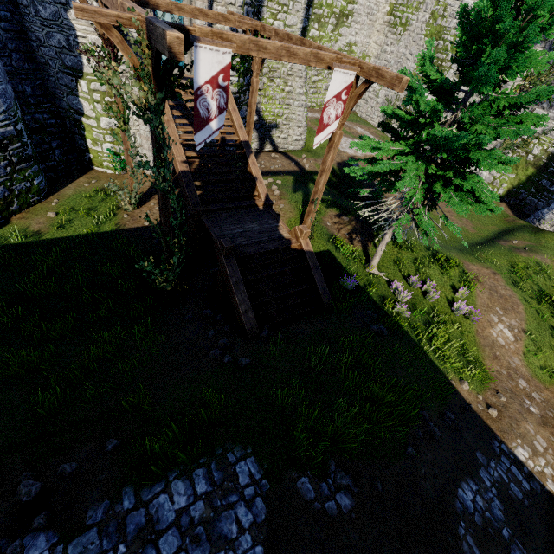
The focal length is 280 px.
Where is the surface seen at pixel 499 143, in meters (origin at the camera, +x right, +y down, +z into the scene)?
(18.66, -11.24, 23.28)

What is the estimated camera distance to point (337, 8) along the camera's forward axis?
2617 cm

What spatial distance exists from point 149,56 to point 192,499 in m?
7.96

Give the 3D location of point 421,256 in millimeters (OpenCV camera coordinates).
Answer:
(7325, -1034, 14078)

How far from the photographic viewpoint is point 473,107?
815 cm

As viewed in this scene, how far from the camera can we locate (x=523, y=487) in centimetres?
739

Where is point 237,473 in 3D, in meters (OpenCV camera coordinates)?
(-0.66, 3.32, 4.68)

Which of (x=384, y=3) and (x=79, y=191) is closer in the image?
(x=79, y=191)

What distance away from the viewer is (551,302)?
13516 millimetres

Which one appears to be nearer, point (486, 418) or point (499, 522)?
point (499, 522)

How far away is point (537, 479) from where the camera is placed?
7.87 meters

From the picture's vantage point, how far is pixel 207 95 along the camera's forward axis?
621 centimetres

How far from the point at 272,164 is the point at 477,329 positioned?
1473 centimetres

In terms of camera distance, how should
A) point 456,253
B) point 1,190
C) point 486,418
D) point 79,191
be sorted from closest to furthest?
point 486,418, point 1,190, point 79,191, point 456,253

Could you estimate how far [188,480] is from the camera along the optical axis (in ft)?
14.7

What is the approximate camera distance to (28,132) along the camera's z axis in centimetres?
1230

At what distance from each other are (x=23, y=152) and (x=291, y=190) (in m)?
12.0

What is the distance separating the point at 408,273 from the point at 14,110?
58.5 feet

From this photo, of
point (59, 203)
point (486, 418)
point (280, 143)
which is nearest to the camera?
point (486, 418)

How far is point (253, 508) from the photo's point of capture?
435 centimetres

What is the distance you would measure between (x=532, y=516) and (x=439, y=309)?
6.98 m

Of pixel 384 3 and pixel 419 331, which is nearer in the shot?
pixel 419 331

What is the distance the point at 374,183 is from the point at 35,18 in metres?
20.4
